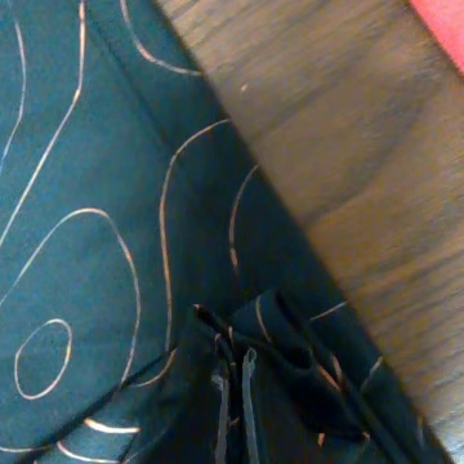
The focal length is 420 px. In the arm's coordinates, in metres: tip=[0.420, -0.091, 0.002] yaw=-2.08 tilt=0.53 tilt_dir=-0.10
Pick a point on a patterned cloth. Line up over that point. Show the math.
Patterned cloth: at (63, 239)
Going straight down, the gripper lands at: (238, 376)
Gap right in the picture ≈ -0.052 m
Gap up in the picture ≈ 0.034 m
Picture right, in the arm's axes = (cos(yaw), sin(yaw)) = (cos(-2.08), sin(-2.08)) = (-0.487, -0.873)
Picture up, in the arm's axes = (-sin(yaw), cos(yaw)) = (0.873, -0.487)
Move = gap right × picture right + gap up × picture up = -0.052 × (-0.487, -0.873) + 0.034 × (0.873, -0.487) = (0.055, 0.029) m
Goal = tip + move = (0.420, -0.091) + (0.055, 0.029) = (0.475, -0.062) m
Distance to move = √(0.055² + 0.029²) = 0.062 m
Lined up before the move (within 0.02 m)? 0.062 ≥ 0.02, so no
